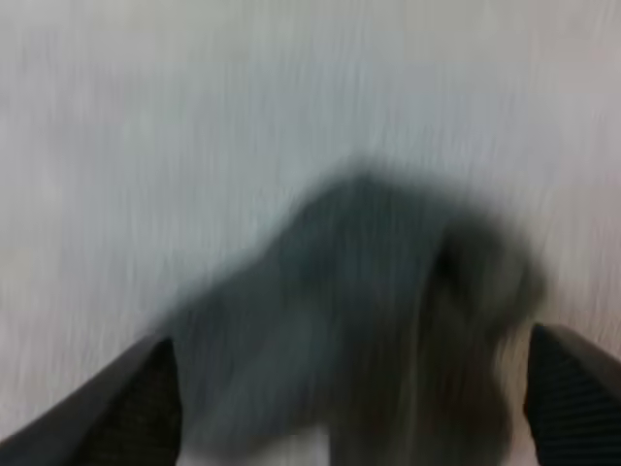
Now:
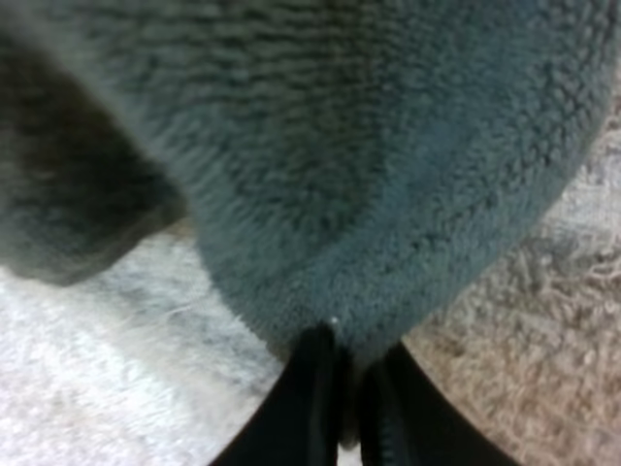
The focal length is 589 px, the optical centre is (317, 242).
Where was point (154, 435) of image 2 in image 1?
out of view
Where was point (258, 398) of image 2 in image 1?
out of view
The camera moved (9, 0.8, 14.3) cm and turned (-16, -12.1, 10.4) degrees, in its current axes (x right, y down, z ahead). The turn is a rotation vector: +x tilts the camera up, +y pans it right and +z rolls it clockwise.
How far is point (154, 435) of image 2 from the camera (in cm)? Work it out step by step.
Match in image 1: out of view, so can't triangulate
Depth ≈ 18.8 cm
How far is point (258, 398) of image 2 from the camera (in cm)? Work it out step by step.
Match in image 1: out of view, so can't triangulate
Depth ≈ 16.5 cm
